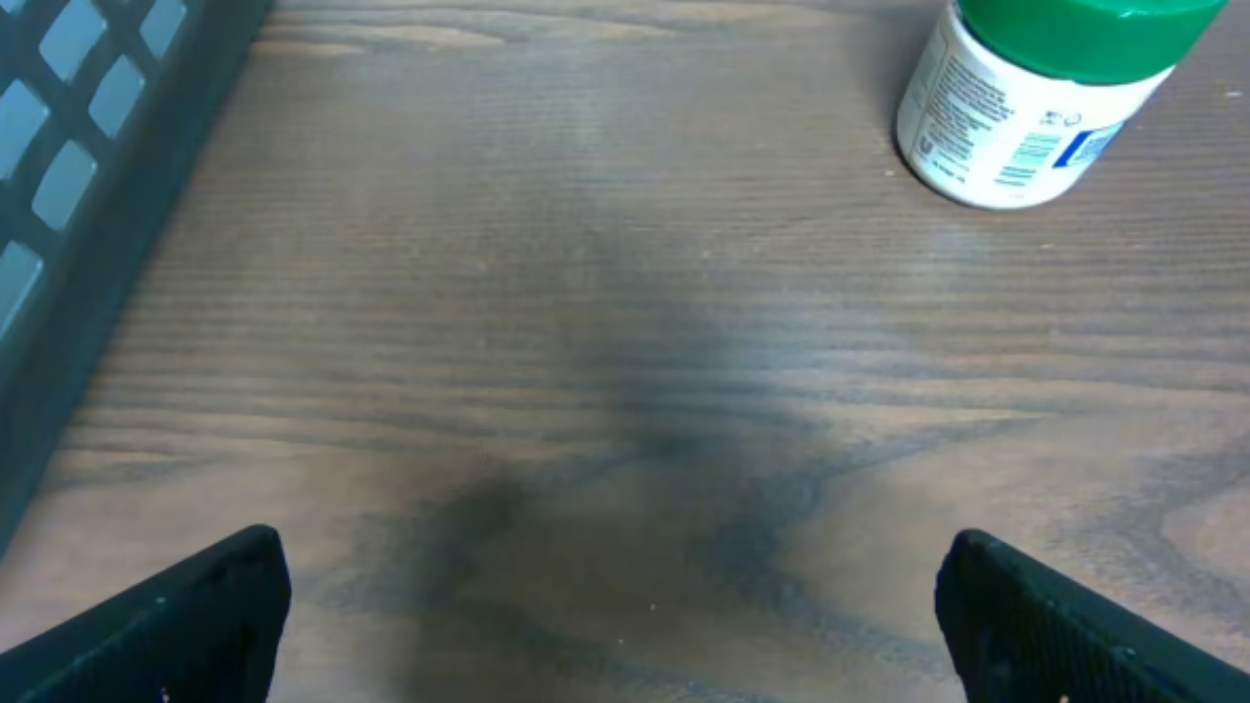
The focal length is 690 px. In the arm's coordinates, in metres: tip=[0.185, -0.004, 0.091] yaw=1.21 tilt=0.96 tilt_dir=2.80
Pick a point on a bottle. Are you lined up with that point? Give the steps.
Bottle: pixel (1073, 24)
Where the gripper would land if lowered vertically: (615, 633)
Error right in the picture ≈ 0.123 m
Error up in the picture ≈ 0.141 m
Picture right, in the arm's axes = (cos(yaw), sin(yaw)) = (cos(1.21), sin(1.21)) = (0.353, 0.936)
Picture up, in the arm's axes = (-sin(yaw), cos(yaw)) = (-0.936, 0.353)
Move = error right × picture right + error up × picture up = 0.123 × (0.353, 0.936) + 0.141 × (-0.936, 0.353) = (-0.089, 0.165) m
Target = tip + move = (0.185, -0.004) + (-0.089, 0.165) = (0.096, 0.161) m
Distance to move = √((-0.089)² + 0.165²) = 0.187 m
Lined up (within 0.02 m)? 0.187 ≥ 0.02, so no
